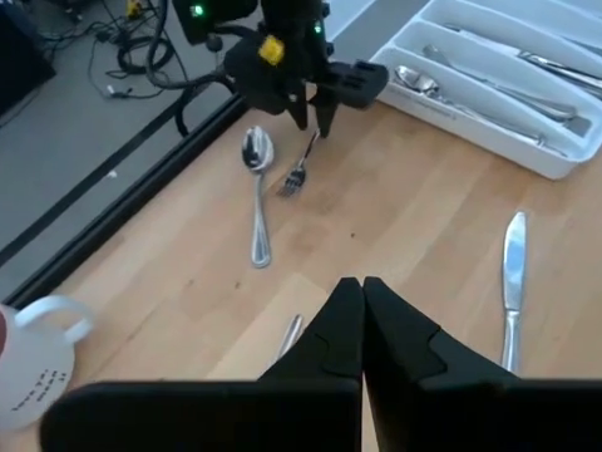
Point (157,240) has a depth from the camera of 47 centimetres.
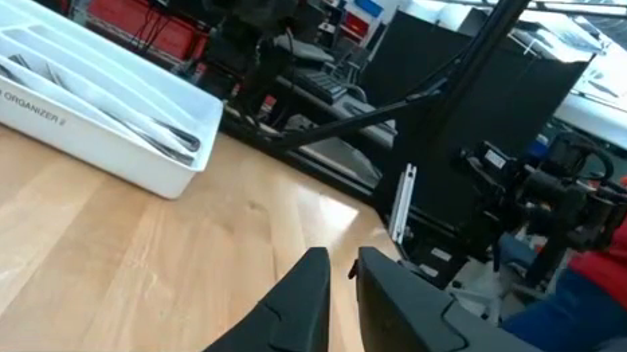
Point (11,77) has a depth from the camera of 41 centimetres.
